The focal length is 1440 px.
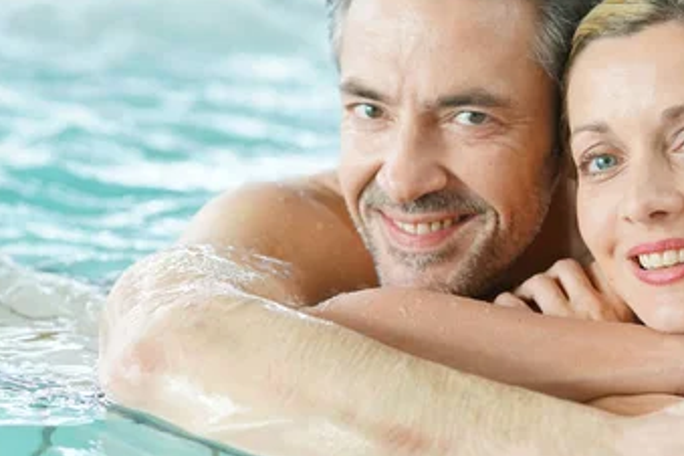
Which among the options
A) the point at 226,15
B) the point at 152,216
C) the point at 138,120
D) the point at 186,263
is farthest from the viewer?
the point at 226,15

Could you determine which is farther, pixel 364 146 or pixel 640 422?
pixel 364 146

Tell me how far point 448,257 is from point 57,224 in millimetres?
2850

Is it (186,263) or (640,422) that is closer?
(640,422)

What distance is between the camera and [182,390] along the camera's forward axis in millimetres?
3050

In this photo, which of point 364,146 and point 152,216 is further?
point 152,216

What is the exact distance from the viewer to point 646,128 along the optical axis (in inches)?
121

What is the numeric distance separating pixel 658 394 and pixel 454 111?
977 mm

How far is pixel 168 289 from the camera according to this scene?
3.29 meters

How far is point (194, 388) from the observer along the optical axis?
119 inches

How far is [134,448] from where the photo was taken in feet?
10.2

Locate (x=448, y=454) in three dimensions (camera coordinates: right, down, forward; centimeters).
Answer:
(21, 45, 283)

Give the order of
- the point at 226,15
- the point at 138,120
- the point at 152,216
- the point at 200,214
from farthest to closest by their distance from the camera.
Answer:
the point at 226,15
the point at 138,120
the point at 152,216
the point at 200,214

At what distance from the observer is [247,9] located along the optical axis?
12272mm

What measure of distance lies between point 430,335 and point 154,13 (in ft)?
28.9

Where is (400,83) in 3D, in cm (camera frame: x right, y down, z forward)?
(15, -36, 363)

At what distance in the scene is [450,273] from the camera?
12.6 ft

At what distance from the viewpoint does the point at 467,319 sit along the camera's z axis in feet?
10.7

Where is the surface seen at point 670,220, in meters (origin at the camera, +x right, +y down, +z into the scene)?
(0.70, -0.01, 3.05)

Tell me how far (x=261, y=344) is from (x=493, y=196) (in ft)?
3.25

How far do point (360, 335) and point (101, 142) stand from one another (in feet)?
16.7

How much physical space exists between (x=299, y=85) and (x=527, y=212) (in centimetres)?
637

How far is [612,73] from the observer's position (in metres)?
3.18
